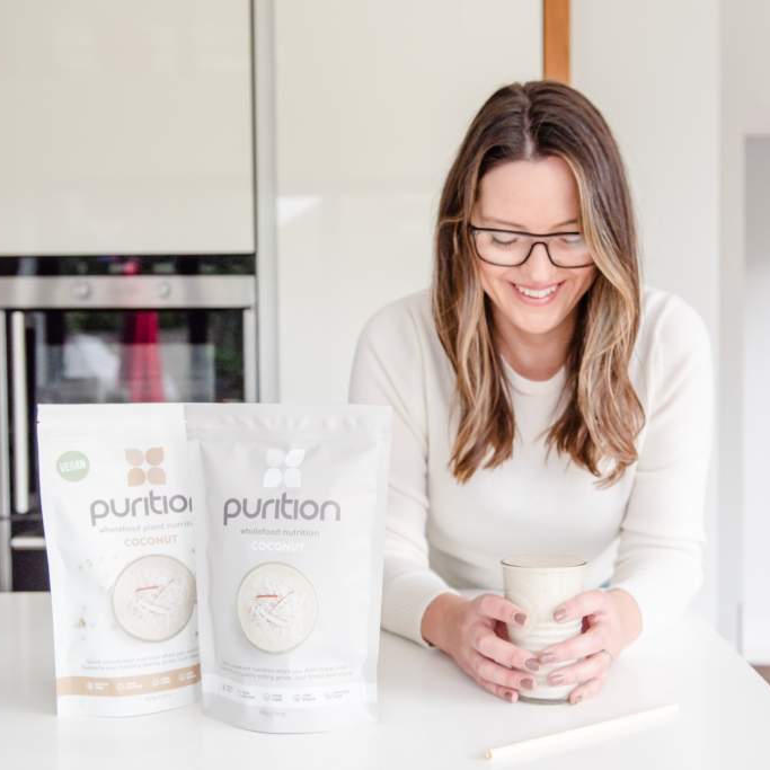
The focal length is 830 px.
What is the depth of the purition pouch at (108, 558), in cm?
63.3
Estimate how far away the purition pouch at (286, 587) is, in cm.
60.7
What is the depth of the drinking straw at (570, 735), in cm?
60.0
